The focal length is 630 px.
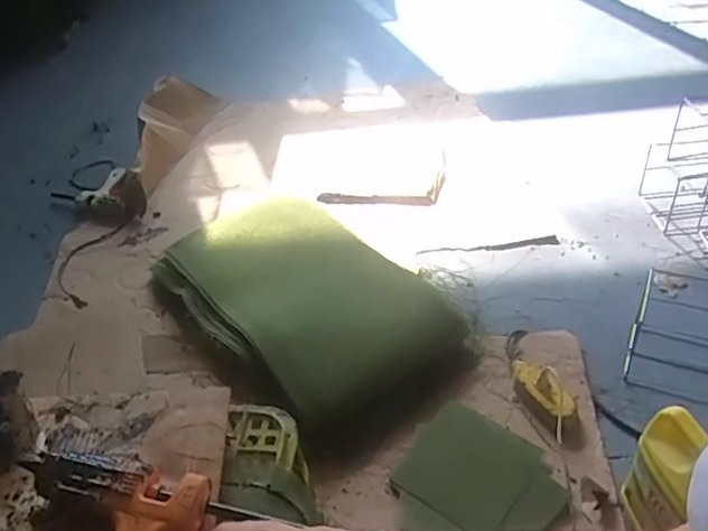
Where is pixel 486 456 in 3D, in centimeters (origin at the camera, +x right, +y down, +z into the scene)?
(19.9, 28.6, 94.5)

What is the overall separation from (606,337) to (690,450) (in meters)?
0.40

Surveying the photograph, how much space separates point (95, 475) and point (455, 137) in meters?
1.14

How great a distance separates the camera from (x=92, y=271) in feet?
4.48

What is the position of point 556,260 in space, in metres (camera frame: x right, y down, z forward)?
(0.409, -0.010, 1.278)

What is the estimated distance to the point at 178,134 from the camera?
1.71 metres

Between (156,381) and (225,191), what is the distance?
0.58m

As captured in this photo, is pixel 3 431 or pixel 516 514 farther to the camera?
pixel 516 514

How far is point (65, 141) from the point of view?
5.996 feet

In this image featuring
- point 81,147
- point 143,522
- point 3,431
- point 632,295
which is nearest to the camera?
point 143,522

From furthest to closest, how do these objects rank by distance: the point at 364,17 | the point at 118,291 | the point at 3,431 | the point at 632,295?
the point at 364,17 > the point at 118,291 > the point at 632,295 > the point at 3,431

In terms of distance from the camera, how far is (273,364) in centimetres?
101.1

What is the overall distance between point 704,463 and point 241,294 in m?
0.92

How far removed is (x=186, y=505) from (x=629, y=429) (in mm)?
713

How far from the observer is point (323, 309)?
1.10 metres

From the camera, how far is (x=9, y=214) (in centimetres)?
158.2

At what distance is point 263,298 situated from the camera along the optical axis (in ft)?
3.73

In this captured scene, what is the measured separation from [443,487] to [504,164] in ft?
2.83

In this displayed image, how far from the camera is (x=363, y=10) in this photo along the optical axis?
7.922 ft

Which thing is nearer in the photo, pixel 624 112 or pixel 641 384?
pixel 641 384

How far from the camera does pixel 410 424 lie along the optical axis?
3.374 ft

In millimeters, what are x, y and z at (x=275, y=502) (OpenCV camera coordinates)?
(-78, 233, 622)

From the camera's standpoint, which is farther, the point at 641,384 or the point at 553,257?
the point at 553,257
